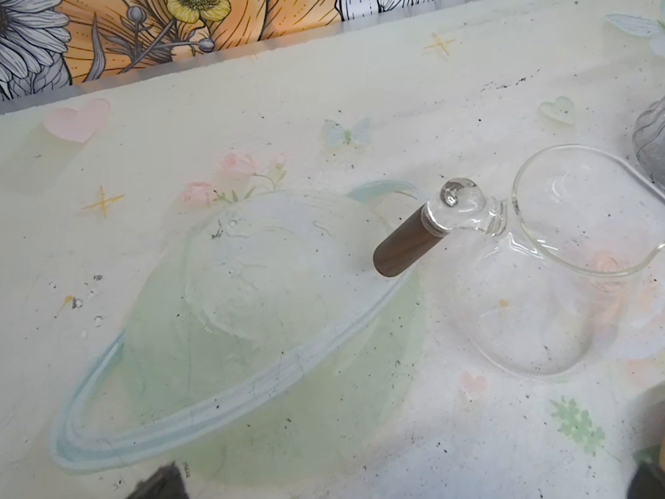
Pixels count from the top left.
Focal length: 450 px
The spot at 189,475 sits 27.4 centimeters from the camera.
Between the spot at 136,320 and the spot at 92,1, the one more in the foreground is the spot at 136,320.
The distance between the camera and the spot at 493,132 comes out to 37.7 centimeters.
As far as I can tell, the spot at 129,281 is 34.2 centimeters from the camera.
